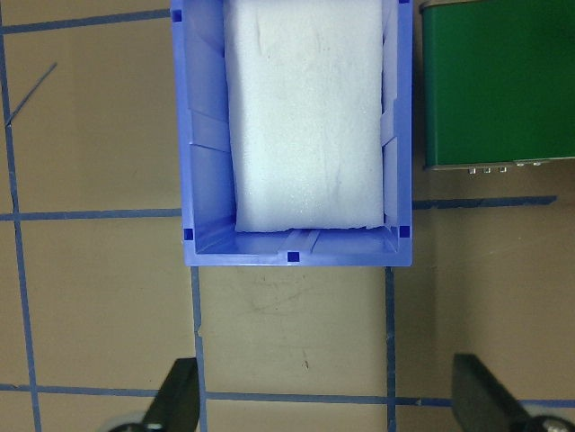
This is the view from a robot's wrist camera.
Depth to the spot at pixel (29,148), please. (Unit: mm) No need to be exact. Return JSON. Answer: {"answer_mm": 536}
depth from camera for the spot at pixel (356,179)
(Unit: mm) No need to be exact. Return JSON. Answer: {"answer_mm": 452}
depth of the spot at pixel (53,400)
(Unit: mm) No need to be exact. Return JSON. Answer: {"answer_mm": 568}
